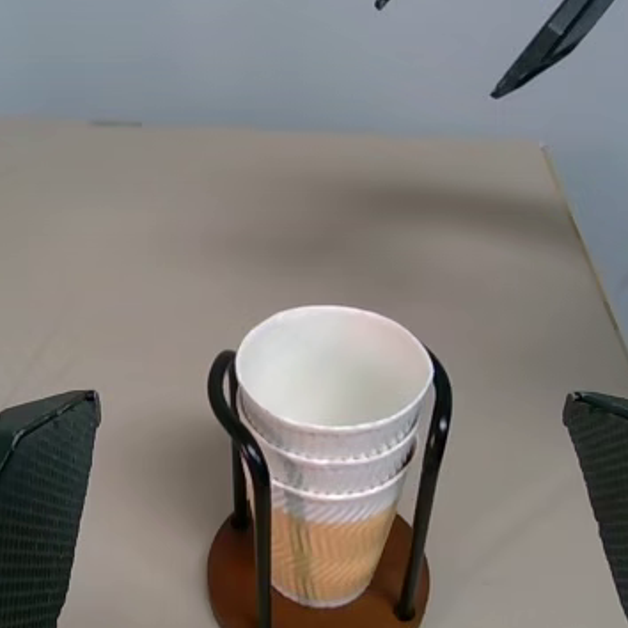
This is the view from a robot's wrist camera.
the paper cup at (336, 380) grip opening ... 71 mm
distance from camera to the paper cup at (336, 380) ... 289 mm
